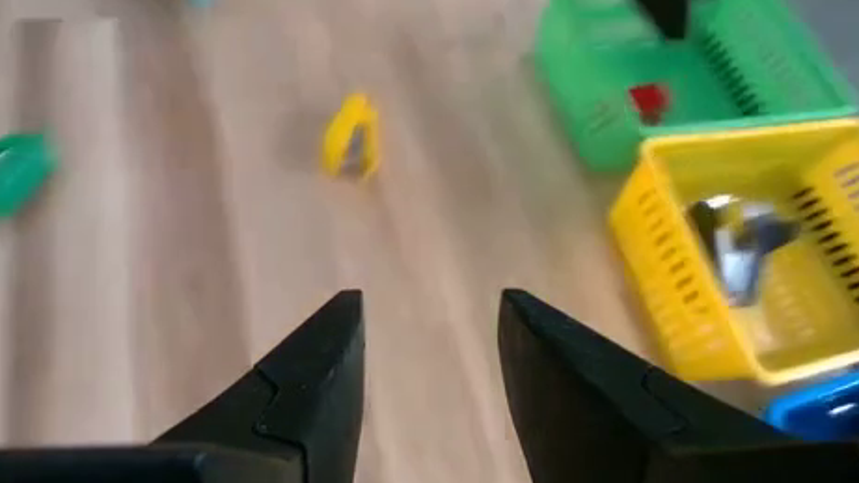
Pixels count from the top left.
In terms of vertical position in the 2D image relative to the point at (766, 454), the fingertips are further up.
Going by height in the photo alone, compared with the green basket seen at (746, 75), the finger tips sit lower.
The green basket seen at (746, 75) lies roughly 354 mm from the fingertips.
